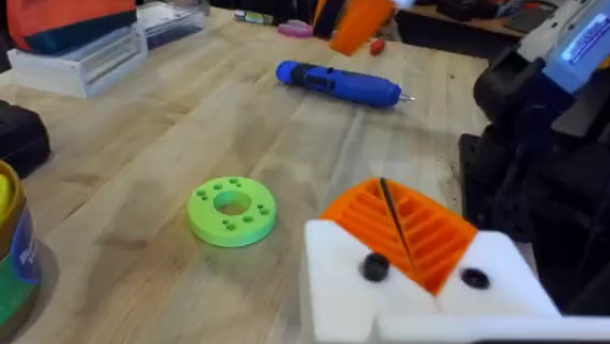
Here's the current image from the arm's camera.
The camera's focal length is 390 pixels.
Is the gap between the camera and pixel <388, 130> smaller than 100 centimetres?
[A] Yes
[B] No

A

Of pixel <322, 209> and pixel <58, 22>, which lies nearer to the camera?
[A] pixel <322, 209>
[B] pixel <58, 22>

A

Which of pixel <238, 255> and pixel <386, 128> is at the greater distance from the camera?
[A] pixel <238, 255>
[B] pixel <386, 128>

B

